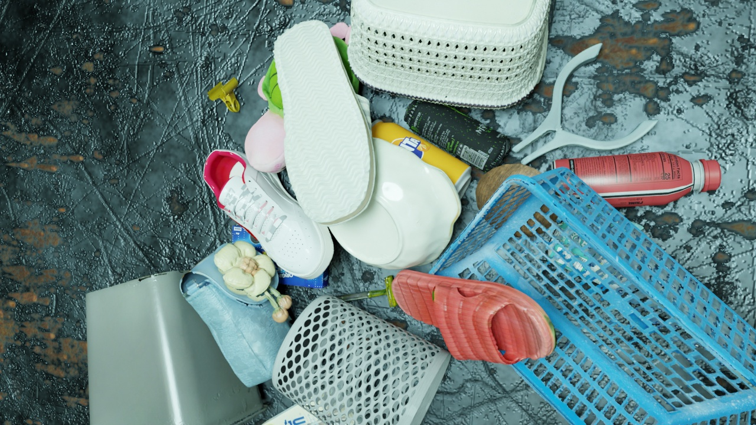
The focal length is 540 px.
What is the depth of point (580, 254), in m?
0.626
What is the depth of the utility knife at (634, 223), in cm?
63.3
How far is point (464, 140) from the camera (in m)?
0.668
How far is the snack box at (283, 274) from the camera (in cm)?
79.5
